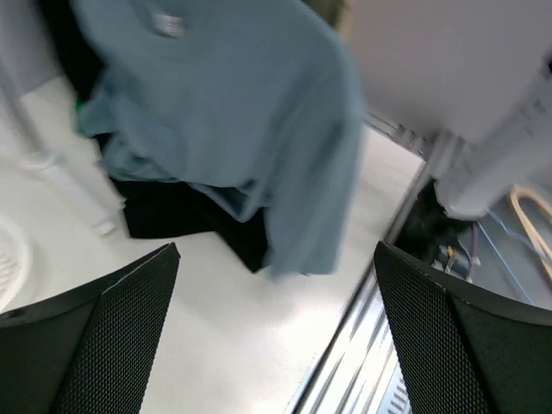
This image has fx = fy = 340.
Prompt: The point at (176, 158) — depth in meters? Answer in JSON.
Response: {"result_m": 0.464}

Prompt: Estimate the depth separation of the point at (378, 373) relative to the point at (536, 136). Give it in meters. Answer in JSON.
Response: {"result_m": 0.150}

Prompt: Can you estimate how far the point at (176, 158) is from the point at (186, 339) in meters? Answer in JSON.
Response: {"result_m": 0.253}

